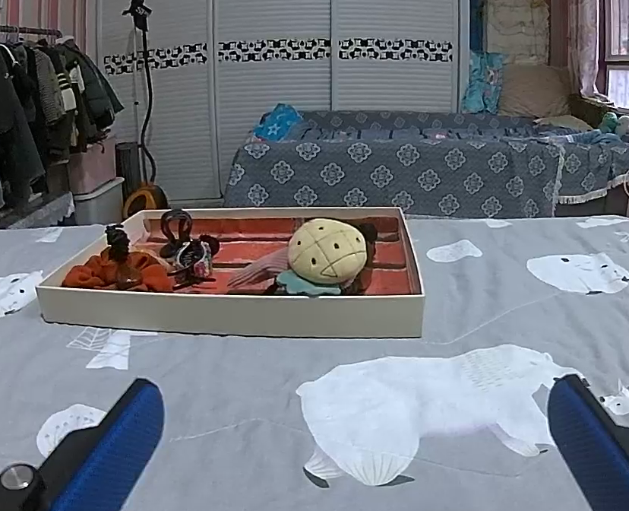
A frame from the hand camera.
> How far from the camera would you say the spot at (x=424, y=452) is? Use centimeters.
22.5 centimeters
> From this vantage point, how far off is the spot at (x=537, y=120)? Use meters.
3.186 meters
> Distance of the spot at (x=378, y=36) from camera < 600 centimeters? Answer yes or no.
yes
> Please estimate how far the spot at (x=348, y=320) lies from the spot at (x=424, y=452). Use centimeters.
12.9 centimeters
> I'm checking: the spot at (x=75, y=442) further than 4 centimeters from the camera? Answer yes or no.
yes
